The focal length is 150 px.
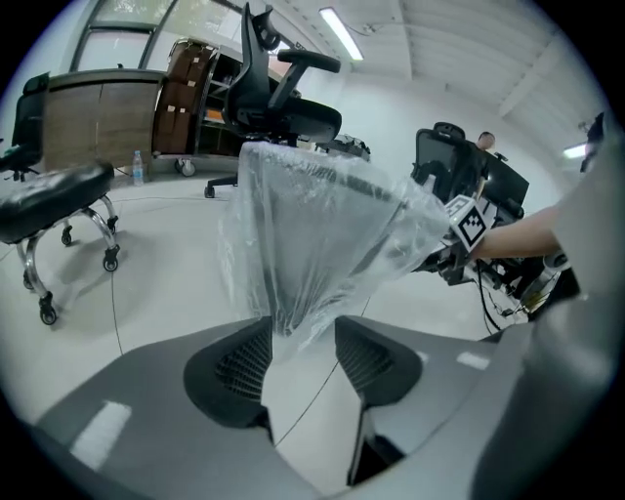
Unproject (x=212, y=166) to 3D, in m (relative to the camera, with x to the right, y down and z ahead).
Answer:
(-1.063, -0.914, 1.332)

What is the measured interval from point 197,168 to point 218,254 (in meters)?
1.52

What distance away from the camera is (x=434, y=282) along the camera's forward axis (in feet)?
2.07

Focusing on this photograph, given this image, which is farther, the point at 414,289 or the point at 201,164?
the point at 201,164

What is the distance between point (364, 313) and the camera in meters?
0.35

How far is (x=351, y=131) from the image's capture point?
2.48 metres

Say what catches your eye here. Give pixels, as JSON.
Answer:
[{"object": "bag", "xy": [294, 245]}]

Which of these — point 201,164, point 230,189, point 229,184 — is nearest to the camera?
point 229,184

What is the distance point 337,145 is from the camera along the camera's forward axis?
2.35m

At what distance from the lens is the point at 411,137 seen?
195.5 cm

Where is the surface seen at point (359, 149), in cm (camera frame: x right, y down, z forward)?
(88.7, -173.5, 221.7)

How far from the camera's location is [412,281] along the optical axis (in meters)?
0.57

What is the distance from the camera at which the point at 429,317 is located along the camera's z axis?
0.40 meters

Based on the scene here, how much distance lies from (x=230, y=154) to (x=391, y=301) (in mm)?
1848

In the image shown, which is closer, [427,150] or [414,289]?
[414,289]

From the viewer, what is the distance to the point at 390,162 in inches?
91.45

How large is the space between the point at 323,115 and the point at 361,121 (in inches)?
113.73

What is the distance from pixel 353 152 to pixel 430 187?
1.77 metres
